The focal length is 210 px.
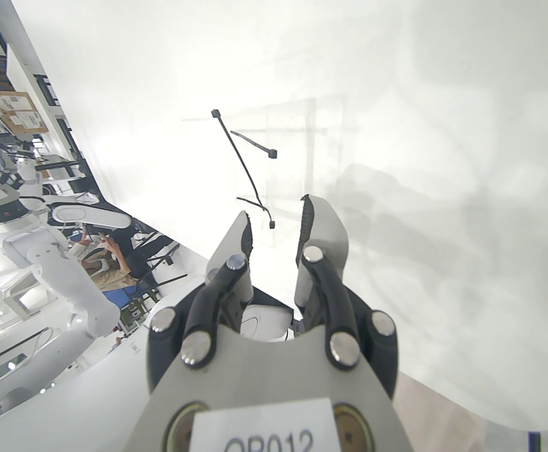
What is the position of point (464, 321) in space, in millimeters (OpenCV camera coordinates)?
(119, 68, 124)

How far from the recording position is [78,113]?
1.521 ft

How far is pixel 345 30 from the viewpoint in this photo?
0.104 m

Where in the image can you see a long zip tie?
(238,158)

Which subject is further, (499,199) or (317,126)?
(317,126)

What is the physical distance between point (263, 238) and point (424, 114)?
16.7 cm

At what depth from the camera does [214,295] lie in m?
0.073

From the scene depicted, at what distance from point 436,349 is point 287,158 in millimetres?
182

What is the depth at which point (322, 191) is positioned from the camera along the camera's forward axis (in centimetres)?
15.1

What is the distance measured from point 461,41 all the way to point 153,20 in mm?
262

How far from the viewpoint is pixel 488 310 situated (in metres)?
0.114

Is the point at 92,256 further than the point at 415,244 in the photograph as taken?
Yes

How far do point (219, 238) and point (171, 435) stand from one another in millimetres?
236

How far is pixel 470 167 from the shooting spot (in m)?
0.096

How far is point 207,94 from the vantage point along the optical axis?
0.185m

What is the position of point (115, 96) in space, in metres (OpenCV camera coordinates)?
(-0.268, -0.195, 0.311)

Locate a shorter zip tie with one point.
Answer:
(252, 144)

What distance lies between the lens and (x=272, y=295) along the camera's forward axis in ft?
0.820

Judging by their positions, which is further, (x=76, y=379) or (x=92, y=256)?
(x=92, y=256)
